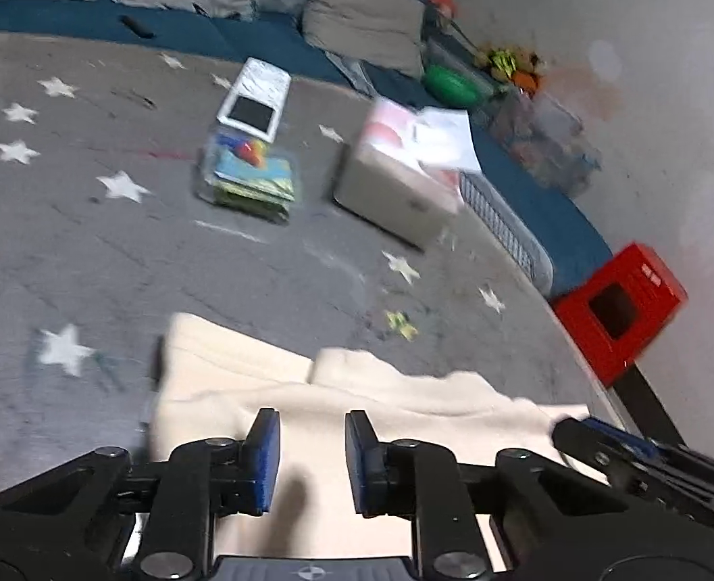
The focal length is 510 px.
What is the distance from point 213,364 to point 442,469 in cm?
13.0

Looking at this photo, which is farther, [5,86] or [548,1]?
[548,1]

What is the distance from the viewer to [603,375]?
1.613m

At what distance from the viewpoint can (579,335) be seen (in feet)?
5.443

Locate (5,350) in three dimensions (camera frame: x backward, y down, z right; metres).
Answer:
(-0.167, 0.024, -0.142)

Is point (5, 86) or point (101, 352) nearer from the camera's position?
point (101, 352)

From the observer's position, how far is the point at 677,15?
1.523 metres

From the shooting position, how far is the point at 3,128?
24.5 cm

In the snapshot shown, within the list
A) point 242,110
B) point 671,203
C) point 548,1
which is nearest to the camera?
point 242,110

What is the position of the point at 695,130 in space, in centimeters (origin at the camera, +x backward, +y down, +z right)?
(-155.8, -61.6, 132.9)

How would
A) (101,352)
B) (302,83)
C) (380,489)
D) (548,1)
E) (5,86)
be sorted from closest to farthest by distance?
1. (380,489)
2. (101,352)
3. (5,86)
4. (302,83)
5. (548,1)

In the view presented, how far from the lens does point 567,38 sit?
1.925m

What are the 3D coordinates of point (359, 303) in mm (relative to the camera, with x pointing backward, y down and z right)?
(-305, 8, 1)

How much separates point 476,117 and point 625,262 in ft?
2.993

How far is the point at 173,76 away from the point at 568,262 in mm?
1412

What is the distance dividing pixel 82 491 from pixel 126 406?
11.8cm

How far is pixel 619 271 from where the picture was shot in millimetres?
1551

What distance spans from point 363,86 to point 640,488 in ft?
5.655

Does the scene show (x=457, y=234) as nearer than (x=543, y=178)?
Yes

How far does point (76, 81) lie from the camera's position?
1.035ft

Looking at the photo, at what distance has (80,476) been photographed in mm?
81

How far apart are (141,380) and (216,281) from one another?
0.077 metres

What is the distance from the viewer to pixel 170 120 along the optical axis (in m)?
0.337
